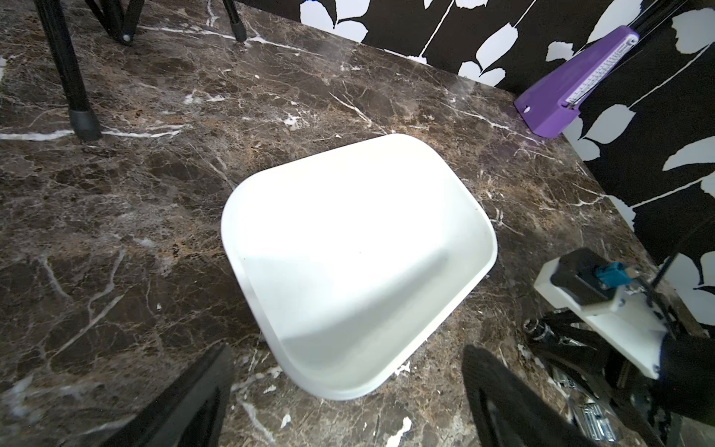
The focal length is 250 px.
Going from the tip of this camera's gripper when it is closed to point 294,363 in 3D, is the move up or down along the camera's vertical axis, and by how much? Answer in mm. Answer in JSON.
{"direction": "down", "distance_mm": 29}

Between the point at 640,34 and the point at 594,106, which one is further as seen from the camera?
the point at 594,106

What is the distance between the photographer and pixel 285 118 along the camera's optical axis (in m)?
0.33

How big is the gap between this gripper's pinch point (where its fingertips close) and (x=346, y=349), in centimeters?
13.1

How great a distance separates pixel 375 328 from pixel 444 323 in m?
0.08

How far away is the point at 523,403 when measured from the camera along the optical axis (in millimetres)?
66

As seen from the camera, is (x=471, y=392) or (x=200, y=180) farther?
(x=200, y=180)

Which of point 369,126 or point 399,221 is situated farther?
point 369,126

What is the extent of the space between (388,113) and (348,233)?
239 millimetres

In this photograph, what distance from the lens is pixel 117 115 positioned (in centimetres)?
24.7

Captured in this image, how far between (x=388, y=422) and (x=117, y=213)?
273 mm

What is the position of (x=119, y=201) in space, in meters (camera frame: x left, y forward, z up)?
(0.195, 0.211, 0.012)

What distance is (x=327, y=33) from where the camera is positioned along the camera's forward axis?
1.544 ft

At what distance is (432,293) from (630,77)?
779 millimetres

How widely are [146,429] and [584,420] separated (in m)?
0.38

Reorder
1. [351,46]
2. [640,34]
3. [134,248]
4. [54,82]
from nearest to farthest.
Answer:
1. [134,248]
2. [54,82]
3. [351,46]
4. [640,34]

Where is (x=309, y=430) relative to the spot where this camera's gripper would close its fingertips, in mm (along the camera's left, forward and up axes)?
(30, 88, -96)

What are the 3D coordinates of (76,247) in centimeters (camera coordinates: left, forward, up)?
(20.5, 18.6, -2.2)

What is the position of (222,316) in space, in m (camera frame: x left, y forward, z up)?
(0.101, 0.198, -0.074)

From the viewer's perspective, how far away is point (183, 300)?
0.19 meters

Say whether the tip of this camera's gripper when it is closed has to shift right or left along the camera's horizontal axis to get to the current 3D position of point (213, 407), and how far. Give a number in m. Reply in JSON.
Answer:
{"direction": "left", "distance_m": 0.046}

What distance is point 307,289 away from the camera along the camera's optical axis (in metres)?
0.23

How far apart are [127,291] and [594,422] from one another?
442 mm

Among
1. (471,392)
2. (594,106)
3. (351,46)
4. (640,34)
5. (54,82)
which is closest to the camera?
(471,392)

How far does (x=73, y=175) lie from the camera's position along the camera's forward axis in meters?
0.21

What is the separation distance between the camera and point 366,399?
0.21 m

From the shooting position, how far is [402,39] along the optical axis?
529 mm
